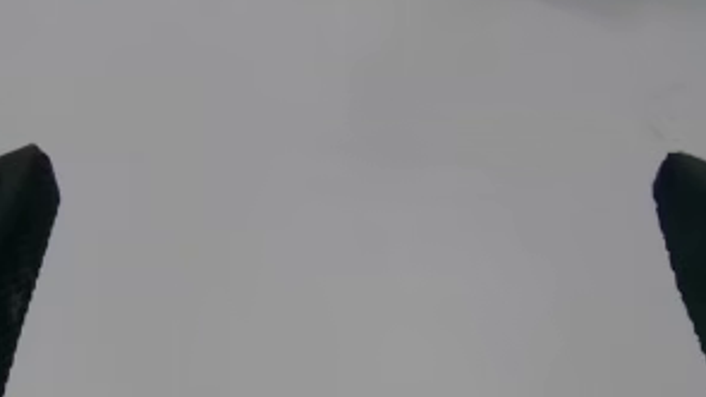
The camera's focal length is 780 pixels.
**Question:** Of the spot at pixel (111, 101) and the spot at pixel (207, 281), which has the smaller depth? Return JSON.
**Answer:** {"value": "spot at pixel (207, 281)"}

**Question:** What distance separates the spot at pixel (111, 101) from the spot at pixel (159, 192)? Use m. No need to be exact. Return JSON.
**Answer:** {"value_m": 0.07}

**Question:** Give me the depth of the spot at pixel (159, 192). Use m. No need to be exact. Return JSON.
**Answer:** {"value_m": 0.33}

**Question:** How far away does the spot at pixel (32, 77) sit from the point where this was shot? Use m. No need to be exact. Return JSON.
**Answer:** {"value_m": 0.39}

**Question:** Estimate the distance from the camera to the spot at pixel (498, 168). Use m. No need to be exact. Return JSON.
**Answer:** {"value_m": 0.36}

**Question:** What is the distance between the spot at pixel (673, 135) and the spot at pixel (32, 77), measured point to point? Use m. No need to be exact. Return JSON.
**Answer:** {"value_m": 0.32}

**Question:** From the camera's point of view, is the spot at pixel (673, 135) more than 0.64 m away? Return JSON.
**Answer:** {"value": false}

